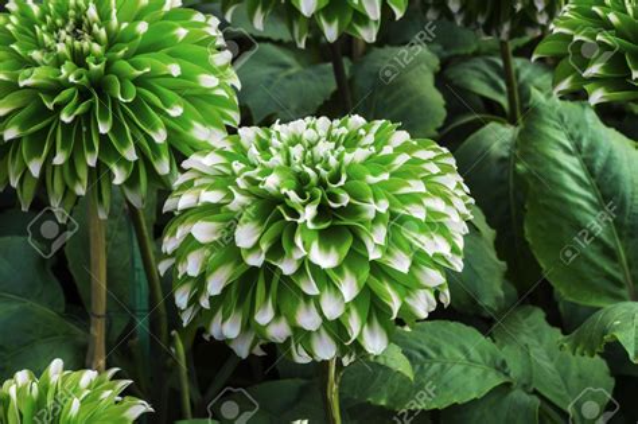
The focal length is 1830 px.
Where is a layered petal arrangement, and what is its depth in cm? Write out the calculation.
Pixel: (315, 234)
Opposite edges: (162, 264), (469, 210)
Apparent size = sqrt((469 - 162)^2 + (264 - 210)^2) = 312 px
Actual size: about 11.8 cm
Depth = focal length * actual size / apparent size = 1830 * 11.8 / 312 = 69.2 cm
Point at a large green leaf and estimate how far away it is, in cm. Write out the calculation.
Pixel: (500, 195)
Opposite edges: (482, 128), (525, 290)
Apparent size = sqrt((525 - 482)^2 + (290 - 128)^2) = 168 px
Actual size: about 8.7 cm
Depth = focal length * actual size / apparent size = 1830 * 8.7 / 168 = 94.8 cm
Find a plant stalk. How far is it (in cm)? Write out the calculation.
Pixel: (97, 286)
Opposite edges: (96, 187), (98, 370)
Apparent size = sqrt((98 - 96)^2 + (370 - 187)^2) = 183 px
Actual size: about 8.0 cm
Depth = focal length * actual size / apparent size = 1830 * 8.0 / 183 = 80.0 cm
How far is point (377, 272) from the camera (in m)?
0.686
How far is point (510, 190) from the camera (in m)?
0.944
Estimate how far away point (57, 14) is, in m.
0.778
